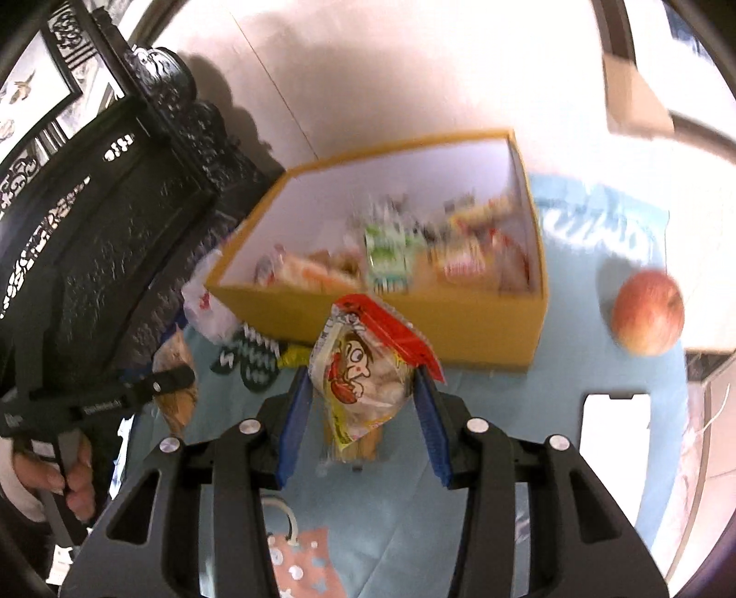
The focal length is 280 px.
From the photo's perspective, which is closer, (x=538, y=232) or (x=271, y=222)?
(x=538, y=232)

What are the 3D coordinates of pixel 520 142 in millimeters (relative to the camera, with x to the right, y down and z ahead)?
(210, -215, 306)

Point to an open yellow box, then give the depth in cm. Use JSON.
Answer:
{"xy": [460, 322], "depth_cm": 17.6}

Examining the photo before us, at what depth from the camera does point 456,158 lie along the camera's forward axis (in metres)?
0.297

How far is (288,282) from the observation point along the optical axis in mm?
240

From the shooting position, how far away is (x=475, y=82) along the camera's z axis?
0.262 meters

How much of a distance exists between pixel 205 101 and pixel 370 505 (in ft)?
1.863

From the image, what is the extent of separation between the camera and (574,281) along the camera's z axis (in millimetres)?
247

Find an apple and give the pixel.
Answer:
(649, 313)

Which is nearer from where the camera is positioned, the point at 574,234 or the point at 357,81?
the point at 574,234

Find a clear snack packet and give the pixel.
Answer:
[364,369]

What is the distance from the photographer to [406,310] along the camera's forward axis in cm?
18.0

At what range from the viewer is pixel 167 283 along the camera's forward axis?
0.414m

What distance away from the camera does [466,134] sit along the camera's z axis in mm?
265

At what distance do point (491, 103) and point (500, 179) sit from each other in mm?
109

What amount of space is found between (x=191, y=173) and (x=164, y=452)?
559 millimetres

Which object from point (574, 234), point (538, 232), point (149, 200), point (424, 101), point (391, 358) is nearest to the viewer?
point (391, 358)

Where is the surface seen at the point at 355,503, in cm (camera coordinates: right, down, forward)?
(-1.1, 18.3, 20.6)

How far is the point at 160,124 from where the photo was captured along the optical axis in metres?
0.345

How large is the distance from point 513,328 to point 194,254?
514mm
